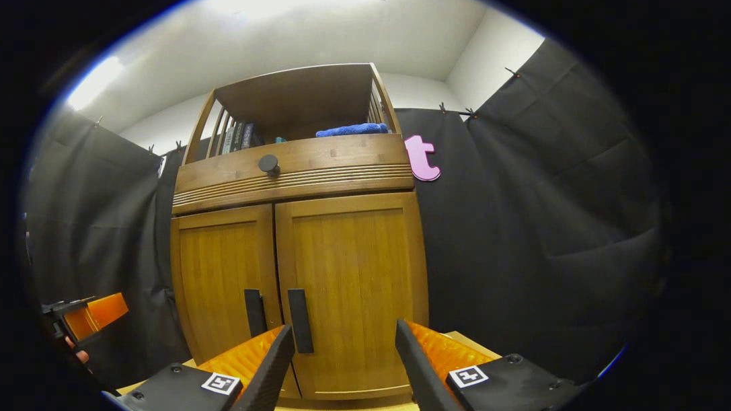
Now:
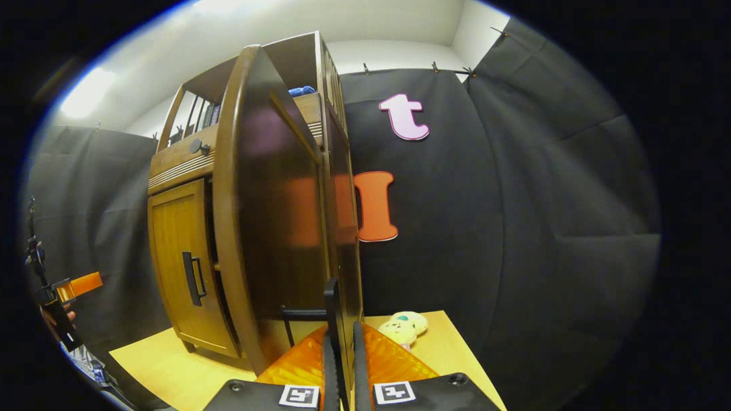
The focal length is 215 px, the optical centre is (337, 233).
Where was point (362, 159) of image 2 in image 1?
hidden
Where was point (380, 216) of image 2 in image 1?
hidden
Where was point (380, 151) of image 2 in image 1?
hidden
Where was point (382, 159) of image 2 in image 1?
hidden
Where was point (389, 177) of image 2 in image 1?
hidden
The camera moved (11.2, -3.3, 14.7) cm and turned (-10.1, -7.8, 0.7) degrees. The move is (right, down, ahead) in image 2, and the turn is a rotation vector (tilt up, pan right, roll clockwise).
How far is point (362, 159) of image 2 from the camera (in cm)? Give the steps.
In image 1: hidden, so can't triangulate
Estimated depth ≈ 41.4 cm
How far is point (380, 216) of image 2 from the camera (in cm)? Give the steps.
In image 1: hidden, so can't triangulate
Estimated depth ≈ 41.8 cm
